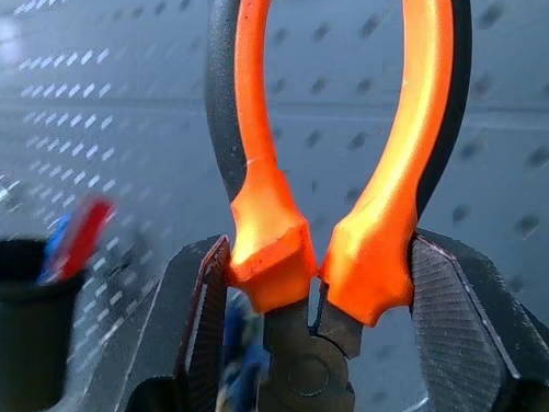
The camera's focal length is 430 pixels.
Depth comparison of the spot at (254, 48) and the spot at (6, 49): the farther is the spot at (6, 49).
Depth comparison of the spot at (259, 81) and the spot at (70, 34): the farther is the spot at (70, 34).
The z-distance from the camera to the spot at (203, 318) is 3 inches.
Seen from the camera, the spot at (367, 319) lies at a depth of 4 inches.
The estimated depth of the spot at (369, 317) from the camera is 4 inches.
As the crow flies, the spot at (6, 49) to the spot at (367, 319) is 21 inches.
